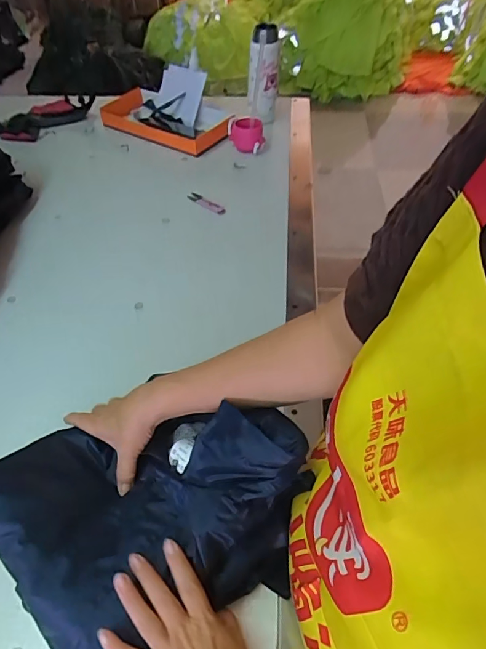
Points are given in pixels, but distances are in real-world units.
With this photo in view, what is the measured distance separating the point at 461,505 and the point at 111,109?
1.176 m

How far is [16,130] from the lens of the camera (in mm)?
1051

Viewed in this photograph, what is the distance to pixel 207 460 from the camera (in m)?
0.386

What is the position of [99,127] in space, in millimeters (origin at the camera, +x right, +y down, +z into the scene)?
(-364, -477, 1106)

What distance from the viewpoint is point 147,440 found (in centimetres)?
42.5

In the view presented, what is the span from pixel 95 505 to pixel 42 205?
69.2 centimetres

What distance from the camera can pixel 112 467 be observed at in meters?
0.442

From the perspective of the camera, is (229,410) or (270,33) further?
(270,33)

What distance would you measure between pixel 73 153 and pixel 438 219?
0.989 m

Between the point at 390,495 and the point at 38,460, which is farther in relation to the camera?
the point at 38,460

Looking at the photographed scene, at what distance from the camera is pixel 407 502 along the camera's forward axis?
18.0 centimetres

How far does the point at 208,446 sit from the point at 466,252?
26.3 cm

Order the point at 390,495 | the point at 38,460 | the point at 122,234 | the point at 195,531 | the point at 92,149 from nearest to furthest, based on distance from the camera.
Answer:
the point at 390,495
the point at 195,531
the point at 38,460
the point at 122,234
the point at 92,149

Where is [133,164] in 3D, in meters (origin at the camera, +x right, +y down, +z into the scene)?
(-0.250, -0.344, 0.982)

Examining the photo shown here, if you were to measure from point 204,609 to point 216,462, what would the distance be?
12.7 cm

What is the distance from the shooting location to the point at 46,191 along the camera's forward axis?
921 millimetres

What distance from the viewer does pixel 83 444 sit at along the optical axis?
44.6 centimetres

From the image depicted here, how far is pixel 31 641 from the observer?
349 millimetres

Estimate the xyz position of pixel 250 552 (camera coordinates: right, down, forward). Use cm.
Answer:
(0.6, 22.5, 38.3)

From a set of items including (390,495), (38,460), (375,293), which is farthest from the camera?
(38,460)

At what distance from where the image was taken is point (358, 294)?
31.9 cm

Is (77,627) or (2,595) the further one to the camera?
(2,595)

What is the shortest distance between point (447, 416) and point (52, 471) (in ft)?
1.245
